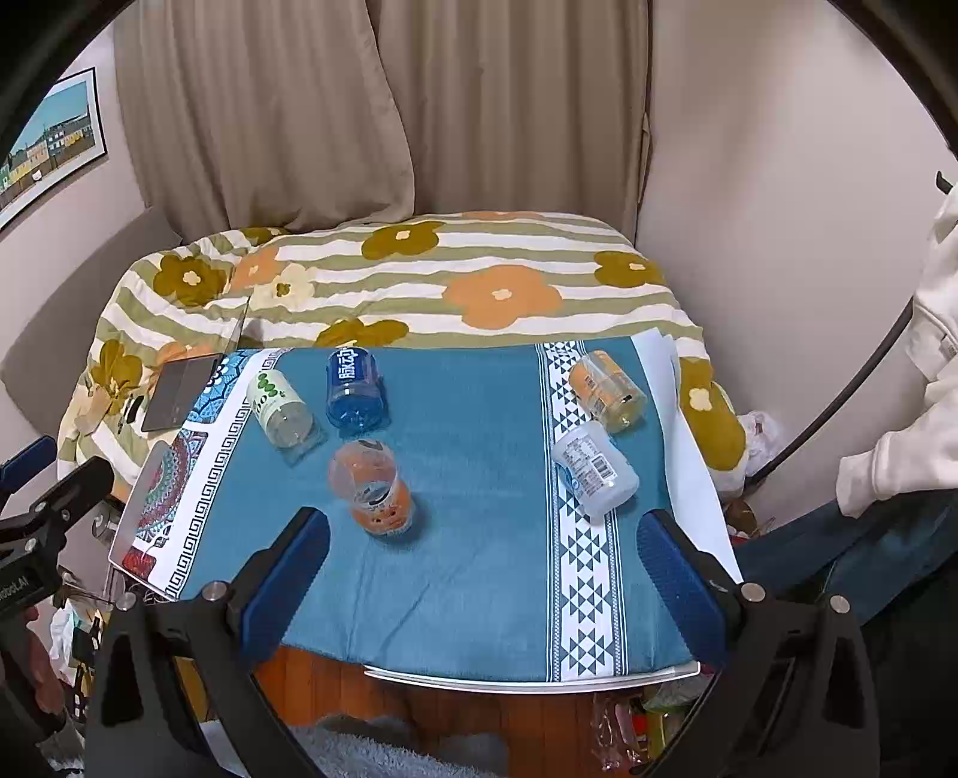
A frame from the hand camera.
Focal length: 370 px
**Leave the leftmost of the two items and take the other. Which one gets taken, the amber cup at pixel column 608, row 389 or the blue cup at pixel column 355, row 389? Format: JSON**
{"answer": "the amber cup"}

**Placing cropped thumbnails of the amber cup at pixel column 608, row 389 and the white-green cup at pixel column 282, row 407 side by side in their original left-to-right order, which would be at the left end, the amber cup at pixel column 608, row 389 or the white-green cup at pixel column 282, row 407? Format: JSON**
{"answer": "the white-green cup"}

